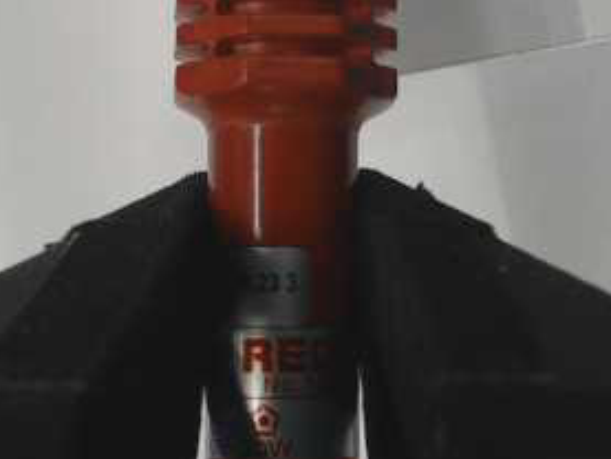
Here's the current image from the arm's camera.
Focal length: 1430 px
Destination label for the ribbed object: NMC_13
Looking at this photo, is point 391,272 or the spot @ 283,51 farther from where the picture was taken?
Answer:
The spot @ 283,51.
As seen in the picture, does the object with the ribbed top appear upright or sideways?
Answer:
Upright
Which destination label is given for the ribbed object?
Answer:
NMC_13
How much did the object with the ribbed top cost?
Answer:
The photo can't tell us what it cost.
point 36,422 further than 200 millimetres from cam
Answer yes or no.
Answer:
No.
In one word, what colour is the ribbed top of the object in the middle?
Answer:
Red
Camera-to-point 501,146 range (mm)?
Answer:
About 214 millimetres.
